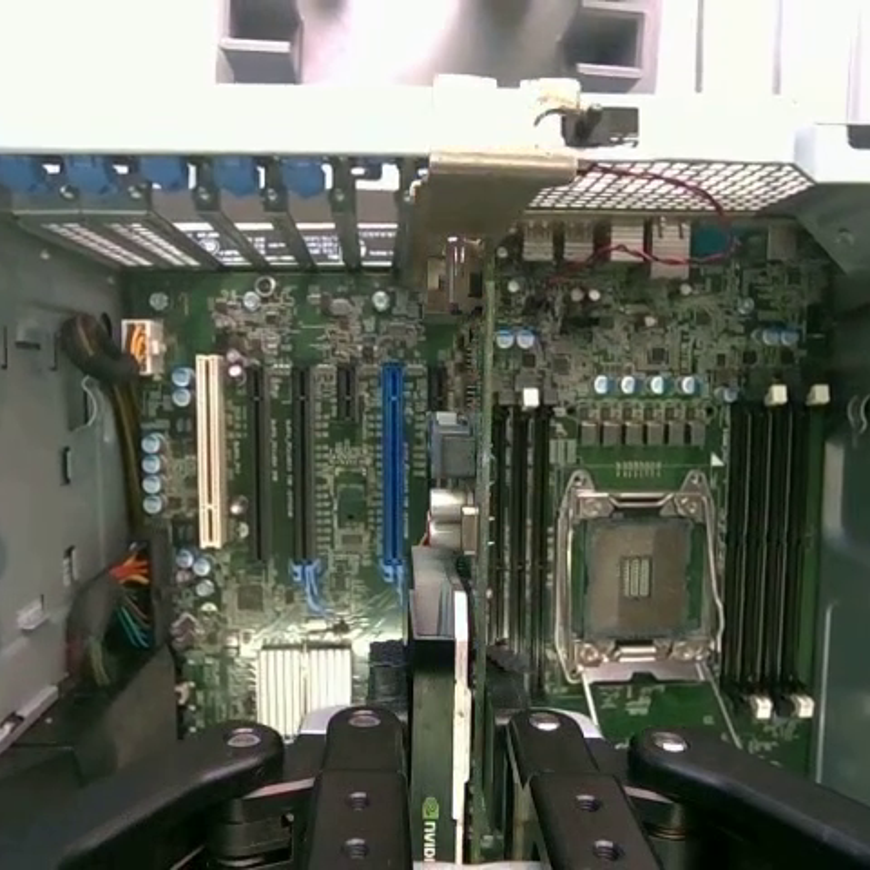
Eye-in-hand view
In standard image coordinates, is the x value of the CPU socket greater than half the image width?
yes

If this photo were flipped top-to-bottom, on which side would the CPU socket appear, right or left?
right

